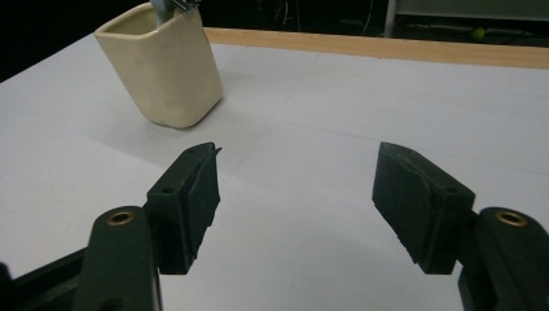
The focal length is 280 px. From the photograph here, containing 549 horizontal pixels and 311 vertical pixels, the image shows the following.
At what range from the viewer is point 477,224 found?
0.067m

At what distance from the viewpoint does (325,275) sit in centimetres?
18.2

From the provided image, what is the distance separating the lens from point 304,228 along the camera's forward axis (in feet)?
0.681

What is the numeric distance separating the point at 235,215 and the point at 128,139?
6.88 inches

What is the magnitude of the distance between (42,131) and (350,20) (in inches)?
69.97

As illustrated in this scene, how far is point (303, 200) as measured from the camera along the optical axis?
0.738 ft

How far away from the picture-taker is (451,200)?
0.068 m

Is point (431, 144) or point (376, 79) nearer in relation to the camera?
point (431, 144)

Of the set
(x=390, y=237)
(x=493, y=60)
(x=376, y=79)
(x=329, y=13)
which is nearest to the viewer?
(x=390, y=237)

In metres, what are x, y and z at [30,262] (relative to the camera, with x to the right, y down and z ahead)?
(-0.194, 0.085, 0.223)

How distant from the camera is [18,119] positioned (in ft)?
1.266

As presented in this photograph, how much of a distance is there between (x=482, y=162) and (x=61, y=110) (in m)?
0.493

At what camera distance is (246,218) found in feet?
0.727

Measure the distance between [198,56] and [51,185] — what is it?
19.8 centimetres

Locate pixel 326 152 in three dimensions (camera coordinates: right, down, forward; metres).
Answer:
(0.048, -0.003, 0.258)

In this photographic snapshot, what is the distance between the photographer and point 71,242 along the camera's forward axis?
230 millimetres

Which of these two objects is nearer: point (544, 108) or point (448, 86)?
point (544, 108)

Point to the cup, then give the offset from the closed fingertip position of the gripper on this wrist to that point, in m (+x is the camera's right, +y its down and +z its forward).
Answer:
[165, 71], offset (-0.109, -0.083, 0.145)
